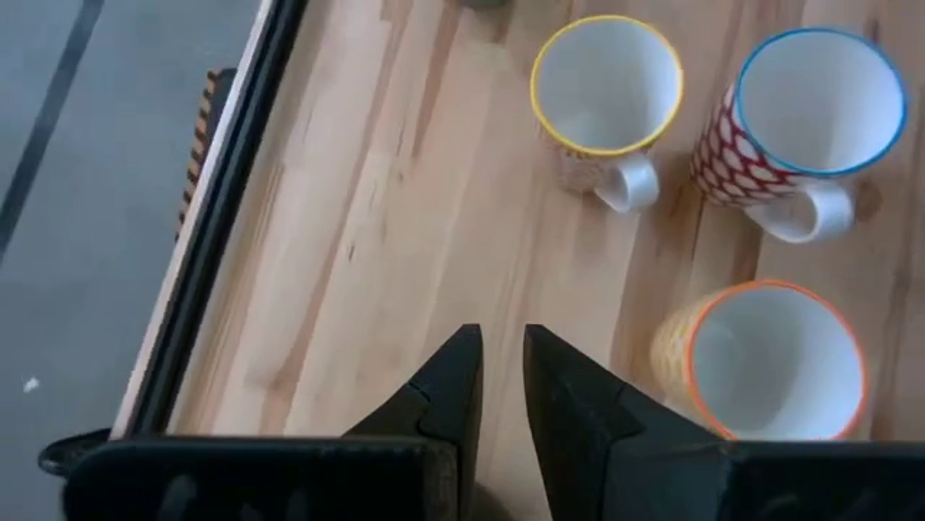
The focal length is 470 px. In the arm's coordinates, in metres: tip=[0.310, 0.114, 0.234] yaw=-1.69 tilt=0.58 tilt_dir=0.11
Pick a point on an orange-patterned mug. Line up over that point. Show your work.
Orange-patterned mug: pixel (756, 352)
Spot straight below the gripper: (529, 360)
Offset right in the image ≈ 0.154 m
Offset up in the image ≈ 0.004 m
Image right, in the arm's axes = (cos(yaw), sin(yaw)) = (cos(-1.69), sin(-1.69)) = (-0.119, -0.993)
Image up, in the arm's axes = (-sin(yaw), cos(yaw)) = (0.993, -0.119)
Move = offset right × image right + offset up × image up = 0.154 × (-0.119, -0.993) + 0.004 × (0.993, -0.119) = (-0.014, -0.153) m
Target = tip + move = (0.310, 0.114) + (-0.014, -0.153) = (0.296, -0.039) m
Length of the move = √((-0.014)² + (-0.153)²) = 0.154 m
Lined up before the move (within 0.02 m)? 0.154 ≥ 0.02, so no
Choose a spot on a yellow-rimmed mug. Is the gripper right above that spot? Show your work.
Yellow-rimmed mug: pixel (609, 74)
Spot straight below the gripper: (529, 360)
Offset right in the image ≈ 0.059 m
Offset up in the image ≈ 0.183 m
Image right, in the arm's axes = (cos(yaw), sin(yaw)) = (cos(-1.69), sin(-1.69)) = (-0.119, -0.993)
Image up, in the arm's axes = (-sin(yaw), cos(yaw)) = (0.993, -0.119)
Move = offset right × image right + offset up × image up = 0.059 × (-0.119, -0.993) + 0.183 × (0.993, -0.119) = (0.175, -0.080) m
Target = tip + move = (0.310, 0.114) + (0.175, -0.080) = (0.485, 0.034) m
Length of the move = √(0.175² + (-0.080)²) = 0.192 m
Lined up (within 0.02 m)? 0.192 ≥ 0.02, so no
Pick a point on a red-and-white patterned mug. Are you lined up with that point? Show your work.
Red-and-white patterned mug: pixel (807, 117)
Spot straight below the gripper: (529, 360)
Offset right in the image ≈ 0.175 m
Offset up in the image ≈ 0.144 m
Image right, in the arm's axes = (cos(yaw), sin(yaw)) = (cos(-1.69), sin(-1.69)) = (-0.119, -0.993)
Image up, in the arm's axes = (-sin(yaw), cos(yaw)) = (0.993, -0.119)
Move = offset right × image right + offset up × image up = 0.175 × (-0.119, -0.993) + 0.144 × (0.993, -0.119) = (0.122, -0.191) m
Target = tip + move = (0.310, 0.114) + (0.122, -0.191) = (0.432, -0.077) m
Length of the move = √(0.122² + (-0.191)²) = 0.227 m
Lined up (within 0.02 m)? 0.227 ≥ 0.02, so no
